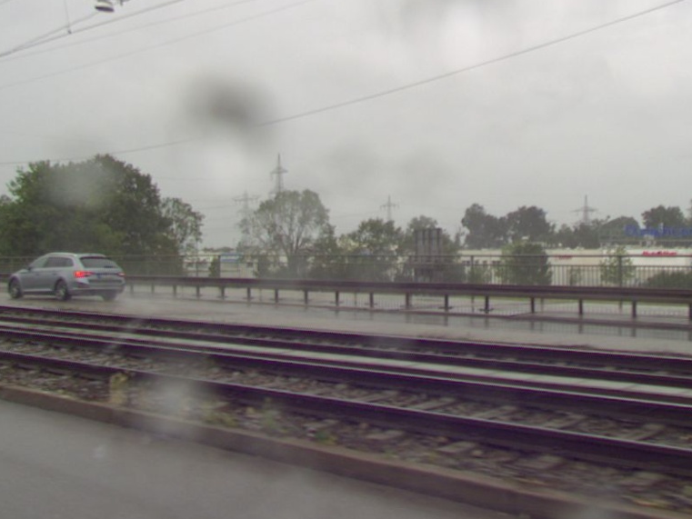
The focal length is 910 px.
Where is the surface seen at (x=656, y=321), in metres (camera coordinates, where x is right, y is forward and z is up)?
(7.44, 21.31, -1.43)

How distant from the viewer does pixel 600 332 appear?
63.7 ft

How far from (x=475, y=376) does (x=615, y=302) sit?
10.9 m

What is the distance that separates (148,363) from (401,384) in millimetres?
3809

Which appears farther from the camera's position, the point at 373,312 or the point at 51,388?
the point at 373,312

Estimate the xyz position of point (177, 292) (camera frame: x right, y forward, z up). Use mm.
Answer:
(-5744, 31532, -1094)

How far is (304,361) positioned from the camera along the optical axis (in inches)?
471

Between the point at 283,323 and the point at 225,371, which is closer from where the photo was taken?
the point at 225,371

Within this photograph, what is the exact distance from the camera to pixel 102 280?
26790 millimetres

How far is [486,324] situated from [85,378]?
1231 centimetres

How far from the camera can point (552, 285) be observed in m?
25.2

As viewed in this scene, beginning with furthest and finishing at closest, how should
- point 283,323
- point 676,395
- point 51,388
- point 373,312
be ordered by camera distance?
point 283,323
point 373,312
point 51,388
point 676,395

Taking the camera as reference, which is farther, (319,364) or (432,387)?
(319,364)

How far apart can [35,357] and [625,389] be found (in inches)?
339

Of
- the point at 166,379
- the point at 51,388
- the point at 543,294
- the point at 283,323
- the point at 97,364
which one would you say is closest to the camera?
the point at 51,388

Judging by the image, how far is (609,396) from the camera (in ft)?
26.9

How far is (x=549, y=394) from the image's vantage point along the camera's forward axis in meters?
8.45

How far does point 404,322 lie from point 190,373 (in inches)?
507

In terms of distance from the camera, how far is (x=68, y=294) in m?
27.2

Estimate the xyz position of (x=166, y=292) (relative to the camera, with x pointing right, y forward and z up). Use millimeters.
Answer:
(-6143, 31665, -1102)

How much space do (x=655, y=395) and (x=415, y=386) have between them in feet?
7.85

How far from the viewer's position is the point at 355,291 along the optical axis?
1200 inches

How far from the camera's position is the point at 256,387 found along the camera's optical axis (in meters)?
10.0
